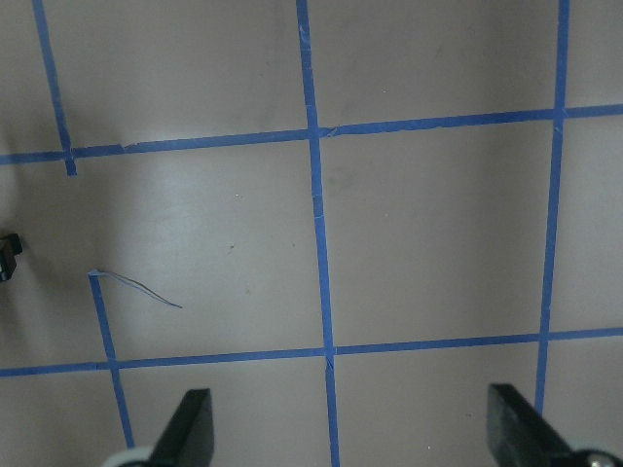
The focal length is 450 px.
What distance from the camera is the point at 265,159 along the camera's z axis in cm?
45.2

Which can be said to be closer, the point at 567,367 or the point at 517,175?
the point at 517,175

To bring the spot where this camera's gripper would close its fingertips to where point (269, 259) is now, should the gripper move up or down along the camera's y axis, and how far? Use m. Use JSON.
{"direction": "up", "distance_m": 0.030}

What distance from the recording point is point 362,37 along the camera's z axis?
1.381 ft

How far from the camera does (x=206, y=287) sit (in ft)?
1.60

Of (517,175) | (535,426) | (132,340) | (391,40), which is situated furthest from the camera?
(132,340)

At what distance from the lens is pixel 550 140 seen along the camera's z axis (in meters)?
0.45

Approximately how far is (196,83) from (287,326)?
269mm

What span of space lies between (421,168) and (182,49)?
0.26 m

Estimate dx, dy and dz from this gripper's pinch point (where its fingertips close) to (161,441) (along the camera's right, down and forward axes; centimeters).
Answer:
(-5.0, -0.5, -4.7)

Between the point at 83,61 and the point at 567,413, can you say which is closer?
the point at 83,61

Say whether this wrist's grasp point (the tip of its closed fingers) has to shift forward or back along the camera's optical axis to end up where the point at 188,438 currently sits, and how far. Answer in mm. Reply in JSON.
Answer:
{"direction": "back", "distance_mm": 42}

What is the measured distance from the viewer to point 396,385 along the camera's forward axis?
0.52 m

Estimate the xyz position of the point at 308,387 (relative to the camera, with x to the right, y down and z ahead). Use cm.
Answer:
(-0.6, 17.8, 52.1)

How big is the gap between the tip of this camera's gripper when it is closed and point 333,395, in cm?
38.6

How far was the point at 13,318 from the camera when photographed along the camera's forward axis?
1.644 ft

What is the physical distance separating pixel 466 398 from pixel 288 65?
16.30 inches

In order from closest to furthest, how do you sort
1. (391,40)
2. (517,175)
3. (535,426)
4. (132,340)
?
(535,426), (391,40), (517,175), (132,340)

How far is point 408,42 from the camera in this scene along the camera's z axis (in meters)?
0.42

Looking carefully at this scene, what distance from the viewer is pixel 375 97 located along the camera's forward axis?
0.43 metres

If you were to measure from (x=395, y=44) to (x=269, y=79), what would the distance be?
12.3 cm

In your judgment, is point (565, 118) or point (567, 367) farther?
point (567, 367)

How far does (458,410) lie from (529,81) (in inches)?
14.42

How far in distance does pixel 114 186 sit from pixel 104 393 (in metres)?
0.25

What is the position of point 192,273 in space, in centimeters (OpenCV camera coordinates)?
(-13.0, 4.3, 48.5)

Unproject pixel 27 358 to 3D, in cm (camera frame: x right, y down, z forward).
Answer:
(-32.6, 14.3, 51.4)

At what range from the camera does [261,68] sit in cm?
42.9
